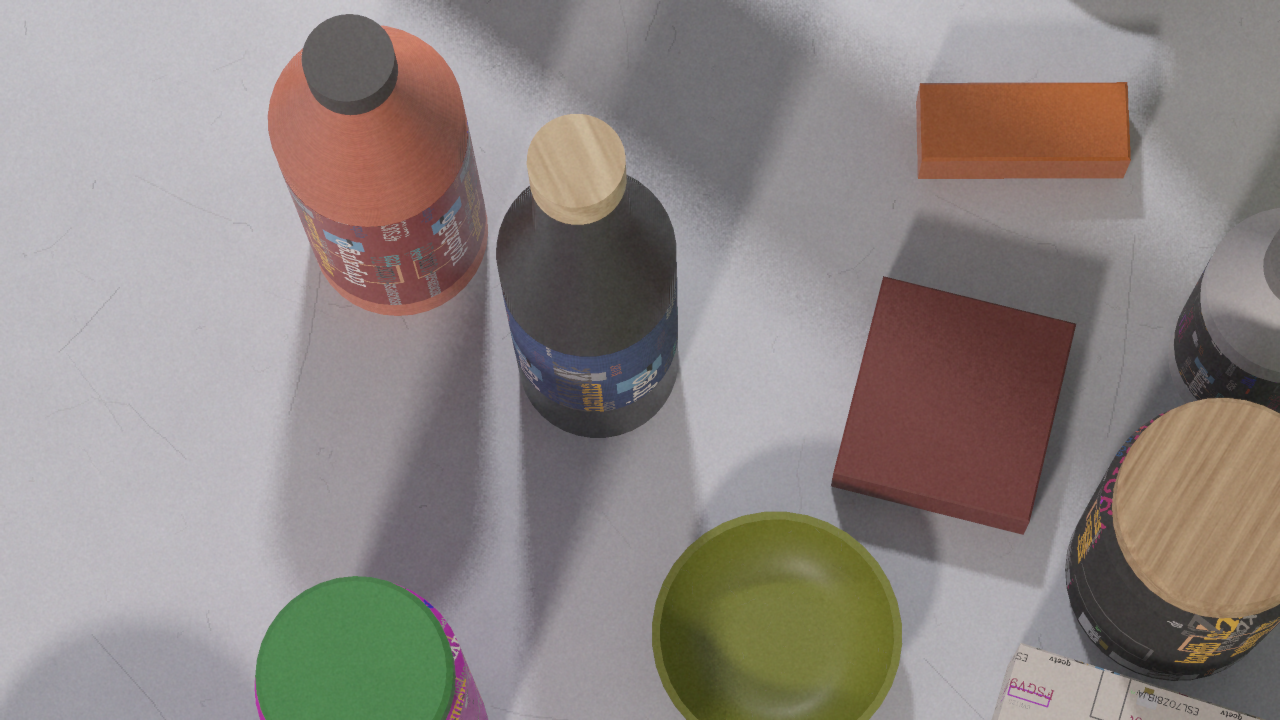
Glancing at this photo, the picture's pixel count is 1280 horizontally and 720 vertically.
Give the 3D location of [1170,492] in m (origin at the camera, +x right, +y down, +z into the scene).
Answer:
(0.174, 0.043, 1.019)

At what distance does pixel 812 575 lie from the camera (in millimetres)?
1136

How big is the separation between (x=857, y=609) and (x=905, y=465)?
0.181 ft

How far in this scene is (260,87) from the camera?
3.923ft

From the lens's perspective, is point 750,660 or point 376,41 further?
point 750,660

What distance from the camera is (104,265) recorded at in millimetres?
1178

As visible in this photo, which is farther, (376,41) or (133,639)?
(133,639)

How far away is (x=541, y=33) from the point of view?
1199 millimetres

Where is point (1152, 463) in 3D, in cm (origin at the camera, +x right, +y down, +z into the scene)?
(16.8, 3.4, 102.2)

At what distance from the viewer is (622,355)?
1.053 m

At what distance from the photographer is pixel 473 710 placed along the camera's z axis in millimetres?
1039

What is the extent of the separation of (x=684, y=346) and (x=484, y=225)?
8.7 cm

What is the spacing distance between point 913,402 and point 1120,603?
0.400 ft

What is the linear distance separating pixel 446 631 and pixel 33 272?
269 millimetres

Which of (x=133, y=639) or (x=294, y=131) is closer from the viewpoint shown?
(x=294, y=131)

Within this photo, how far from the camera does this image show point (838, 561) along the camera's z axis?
3.704ft

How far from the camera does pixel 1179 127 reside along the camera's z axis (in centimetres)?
118.5
